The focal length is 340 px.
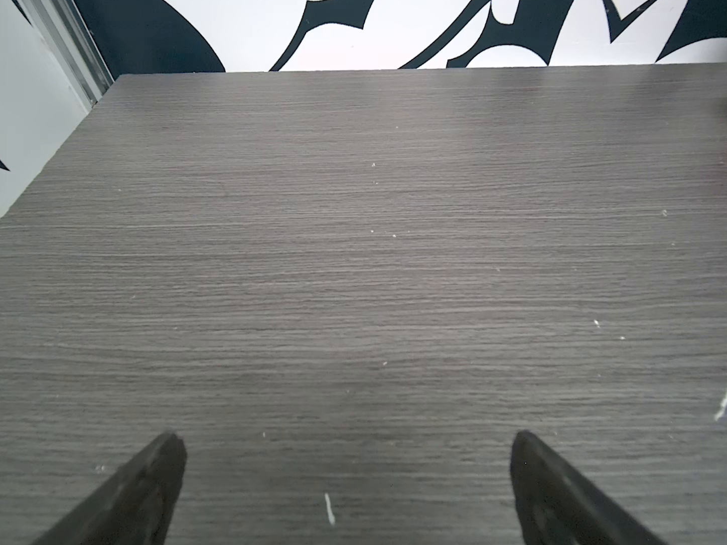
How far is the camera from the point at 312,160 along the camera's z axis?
28.1cm

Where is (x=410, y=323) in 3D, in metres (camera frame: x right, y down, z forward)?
(0.026, 0.026, 0.190)

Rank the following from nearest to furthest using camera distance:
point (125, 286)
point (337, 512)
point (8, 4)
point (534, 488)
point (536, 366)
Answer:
1. point (534, 488)
2. point (337, 512)
3. point (536, 366)
4. point (125, 286)
5. point (8, 4)

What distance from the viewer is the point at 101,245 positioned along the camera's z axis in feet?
0.725

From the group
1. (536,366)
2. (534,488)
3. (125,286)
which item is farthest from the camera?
(125,286)

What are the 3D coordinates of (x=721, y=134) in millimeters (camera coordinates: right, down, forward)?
(303, -110, 303)

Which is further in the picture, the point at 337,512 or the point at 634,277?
the point at 634,277

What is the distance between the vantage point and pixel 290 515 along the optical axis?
0.138 m

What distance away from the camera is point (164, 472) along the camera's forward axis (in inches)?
3.39

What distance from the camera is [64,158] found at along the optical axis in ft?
0.910

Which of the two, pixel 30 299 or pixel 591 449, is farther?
pixel 30 299

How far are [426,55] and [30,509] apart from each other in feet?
1.573

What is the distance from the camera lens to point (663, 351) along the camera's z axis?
0.185 m

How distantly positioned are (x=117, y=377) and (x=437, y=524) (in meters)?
0.164

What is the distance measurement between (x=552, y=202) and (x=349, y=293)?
16.3cm

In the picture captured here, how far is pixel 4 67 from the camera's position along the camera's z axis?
30.0 centimetres

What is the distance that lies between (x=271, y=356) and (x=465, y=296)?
0.375ft

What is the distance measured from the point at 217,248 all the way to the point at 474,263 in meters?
0.167

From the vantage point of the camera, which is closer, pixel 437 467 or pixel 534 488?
pixel 534 488

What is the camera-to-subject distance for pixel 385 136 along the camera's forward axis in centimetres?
30.1

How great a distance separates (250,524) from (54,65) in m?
0.487

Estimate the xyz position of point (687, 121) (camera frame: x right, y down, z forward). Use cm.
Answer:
(28.8, -12.6, 31.6)

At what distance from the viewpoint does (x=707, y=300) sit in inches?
8.05
